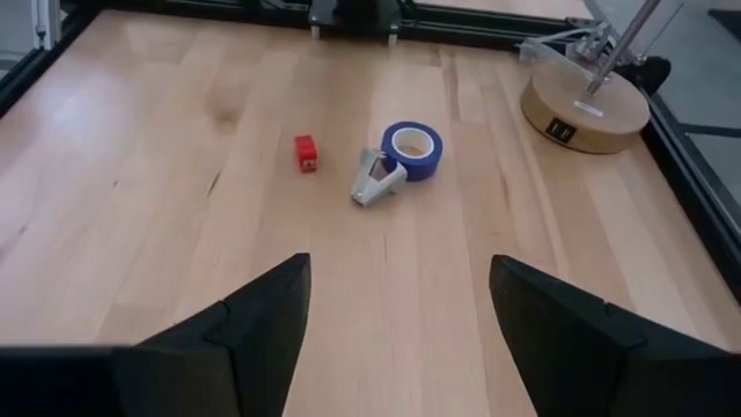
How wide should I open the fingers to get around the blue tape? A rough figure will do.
59 millimetres

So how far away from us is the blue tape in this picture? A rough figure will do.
360 millimetres

